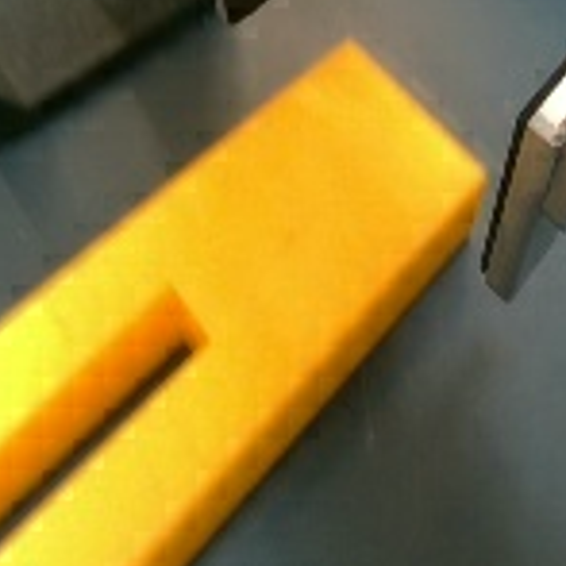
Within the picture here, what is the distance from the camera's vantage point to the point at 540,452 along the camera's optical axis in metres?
0.142

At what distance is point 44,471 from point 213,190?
0.060m

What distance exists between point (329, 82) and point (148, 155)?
0.184ft

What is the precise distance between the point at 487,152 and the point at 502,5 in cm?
5.7

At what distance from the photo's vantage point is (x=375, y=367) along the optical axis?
15.2 centimetres

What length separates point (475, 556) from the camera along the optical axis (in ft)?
0.436

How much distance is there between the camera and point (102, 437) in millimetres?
145

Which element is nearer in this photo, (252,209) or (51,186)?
(252,209)

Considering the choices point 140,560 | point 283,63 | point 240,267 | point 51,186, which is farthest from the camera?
point 283,63

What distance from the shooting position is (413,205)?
14.6 centimetres

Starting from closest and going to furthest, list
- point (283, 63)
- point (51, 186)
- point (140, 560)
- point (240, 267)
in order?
point (140, 560)
point (240, 267)
point (51, 186)
point (283, 63)

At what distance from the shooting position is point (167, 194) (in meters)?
0.148

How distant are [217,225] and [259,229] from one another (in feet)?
0.033

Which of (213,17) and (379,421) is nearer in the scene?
(379,421)

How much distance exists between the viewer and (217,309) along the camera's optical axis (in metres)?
0.135

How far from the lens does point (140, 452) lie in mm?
123

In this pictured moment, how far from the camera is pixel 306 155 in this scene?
0.501ft

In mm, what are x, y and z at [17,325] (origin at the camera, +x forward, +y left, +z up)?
(134, 56, -6)

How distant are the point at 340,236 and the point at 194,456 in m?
0.050

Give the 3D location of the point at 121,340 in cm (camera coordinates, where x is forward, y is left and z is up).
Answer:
(13.5, 3.5, -0.9)

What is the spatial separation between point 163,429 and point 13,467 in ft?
0.105

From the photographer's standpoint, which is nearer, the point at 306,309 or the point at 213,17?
the point at 306,309

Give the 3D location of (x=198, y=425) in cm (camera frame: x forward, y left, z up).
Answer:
(12.5, 1.7, -2.1)
